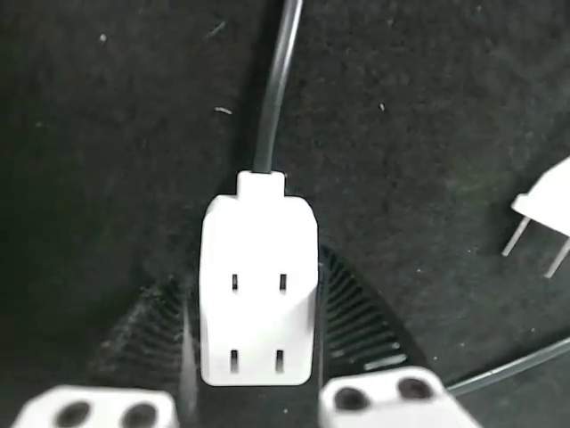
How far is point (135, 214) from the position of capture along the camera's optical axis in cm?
11.2

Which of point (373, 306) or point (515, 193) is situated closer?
point (373, 306)

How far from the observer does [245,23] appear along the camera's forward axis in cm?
9.8

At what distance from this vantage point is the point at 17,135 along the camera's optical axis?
0.100 m

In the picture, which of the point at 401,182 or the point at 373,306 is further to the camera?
the point at 401,182

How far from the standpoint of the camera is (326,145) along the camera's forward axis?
112 mm

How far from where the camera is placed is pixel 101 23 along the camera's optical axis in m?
0.094

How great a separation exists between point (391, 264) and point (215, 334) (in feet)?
0.199

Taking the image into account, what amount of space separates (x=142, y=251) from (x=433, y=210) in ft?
0.288

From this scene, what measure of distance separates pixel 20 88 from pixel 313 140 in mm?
73

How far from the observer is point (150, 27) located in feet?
0.315

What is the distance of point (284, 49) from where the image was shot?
98mm

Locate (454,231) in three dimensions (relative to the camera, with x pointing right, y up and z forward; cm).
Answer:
(5.5, -0.7, 12.9)

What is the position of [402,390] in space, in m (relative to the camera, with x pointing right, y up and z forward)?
(0.023, -0.034, 0.077)

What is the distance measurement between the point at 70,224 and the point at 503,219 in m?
0.129

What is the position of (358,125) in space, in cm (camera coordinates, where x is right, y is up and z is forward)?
(2.2, 2.3, 11.2)

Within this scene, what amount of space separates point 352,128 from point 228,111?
3.4 centimetres

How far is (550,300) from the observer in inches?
5.70

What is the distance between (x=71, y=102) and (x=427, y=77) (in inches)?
3.61

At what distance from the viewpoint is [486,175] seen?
12.3 cm
